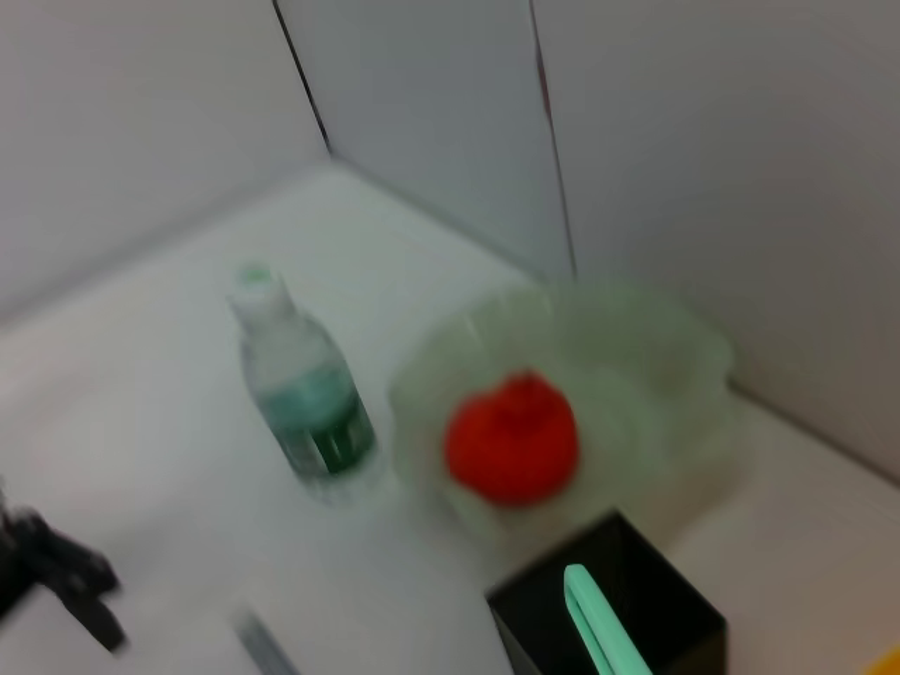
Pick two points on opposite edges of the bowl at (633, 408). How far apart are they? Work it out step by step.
Physical span ~ 21.5 cm
Opposite edges: (401, 479), (709, 326)
Span in pixels = sqrt((709 - 401)**2 + (479 - 326)**2) = 344 px
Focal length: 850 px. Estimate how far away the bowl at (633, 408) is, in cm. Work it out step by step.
Distance = focal length * physical span / span in pixels = 850 * 21.5 / 344 = 53.1 cm
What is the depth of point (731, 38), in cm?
40.8
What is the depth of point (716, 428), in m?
0.489
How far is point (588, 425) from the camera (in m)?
0.571
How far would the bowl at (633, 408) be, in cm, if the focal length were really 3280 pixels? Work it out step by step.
Distance = focal length * physical span / span in pixels = 3280 * 21.5 / 344 = 205.0 cm
